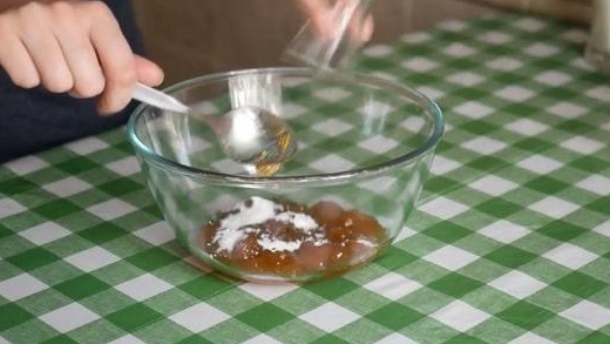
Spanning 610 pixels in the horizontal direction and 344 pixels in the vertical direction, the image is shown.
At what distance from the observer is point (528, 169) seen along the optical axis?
4.24 ft

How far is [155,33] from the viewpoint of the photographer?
284 centimetres

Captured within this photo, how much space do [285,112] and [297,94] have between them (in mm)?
31

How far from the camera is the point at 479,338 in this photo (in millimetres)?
959

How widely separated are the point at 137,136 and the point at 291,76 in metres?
0.25

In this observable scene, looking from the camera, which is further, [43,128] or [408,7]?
[408,7]

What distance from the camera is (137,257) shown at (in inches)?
44.0

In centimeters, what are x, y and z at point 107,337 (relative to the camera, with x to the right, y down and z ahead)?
(-17, 14, 98)

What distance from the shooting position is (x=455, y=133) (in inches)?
55.2

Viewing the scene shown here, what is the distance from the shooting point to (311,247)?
3.47 ft

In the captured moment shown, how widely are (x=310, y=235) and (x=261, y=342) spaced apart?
0.46 ft

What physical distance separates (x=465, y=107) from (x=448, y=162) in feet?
0.61

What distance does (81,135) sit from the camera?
1.55 m

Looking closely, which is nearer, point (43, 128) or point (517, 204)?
point (517, 204)

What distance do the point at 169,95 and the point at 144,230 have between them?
142 mm

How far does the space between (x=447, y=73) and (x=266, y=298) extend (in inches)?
26.2

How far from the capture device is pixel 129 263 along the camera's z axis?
43.6 inches

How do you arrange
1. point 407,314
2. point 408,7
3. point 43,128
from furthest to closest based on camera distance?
point 408,7 → point 43,128 → point 407,314

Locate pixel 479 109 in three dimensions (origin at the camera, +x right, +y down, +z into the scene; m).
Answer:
(0.22, -0.08, 1.47)

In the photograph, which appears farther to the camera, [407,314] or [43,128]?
[43,128]

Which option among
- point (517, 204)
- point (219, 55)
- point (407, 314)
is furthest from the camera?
point (219, 55)

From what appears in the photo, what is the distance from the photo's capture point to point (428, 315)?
998mm

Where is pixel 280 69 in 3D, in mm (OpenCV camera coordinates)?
(-27, -114, 1280)
